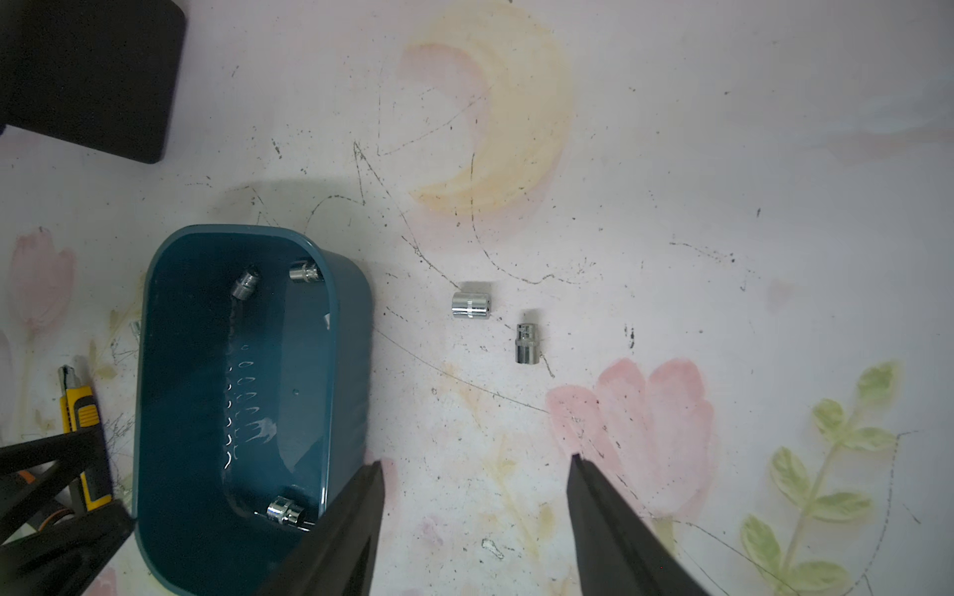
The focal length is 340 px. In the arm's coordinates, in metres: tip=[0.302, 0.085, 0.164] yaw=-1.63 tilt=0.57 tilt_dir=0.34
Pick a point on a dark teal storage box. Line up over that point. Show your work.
Dark teal storage box: at (253, 398)
Spot straight below the gripper: (523, 379)
Gap right in the picture ≈ -0.239 m
Gap up in the picture ≈ -0.028 m
Picture right, in the arm's axes = (cos(yaw), sin(yaw)) = (cos(-1.63), sin(-1.63)) = (-0.059, -0.998)
Picture up, in the arm's axes = (-sin(yaw), cos(yaw)) = (0.998, -0.059)
Move = gap right × picture right + gap up × picture up = -0.239 × (-0.059, -0.998) + (-0.028) × (0.998, -0.059) = (-0.014, 0.240) m
Goal = tip + move = (0.302, 0.085) + (-0.014, 0.240) = (0.288, 0.325) m
Distance to move = √((-0.014)² + 0.240²) = 0.240 m
Lined up before moving (within 0.02 m)? 0.240 ≥ 0.02, so no
